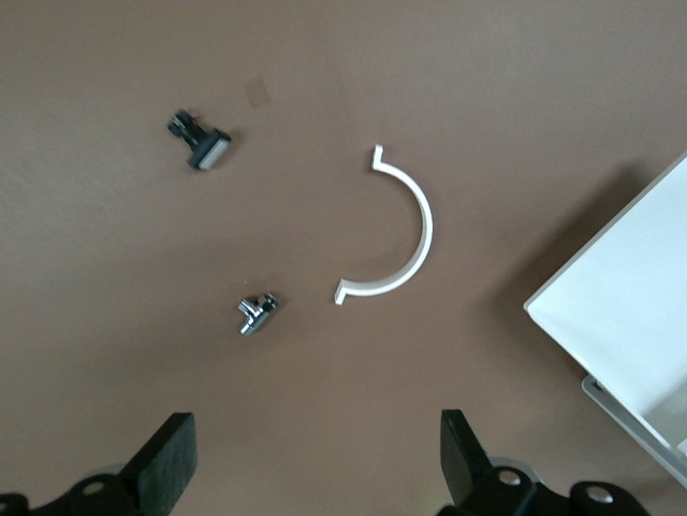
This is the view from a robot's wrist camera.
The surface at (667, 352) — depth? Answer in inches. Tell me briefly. Close to 18.9 inches.
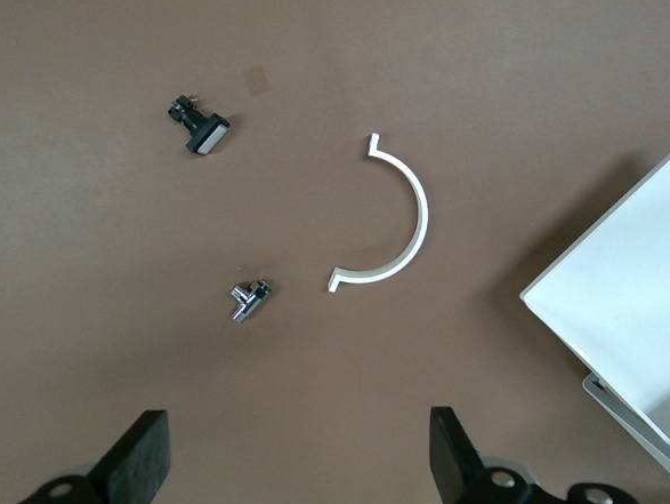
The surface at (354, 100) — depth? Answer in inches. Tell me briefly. Close to 20.1 inches.
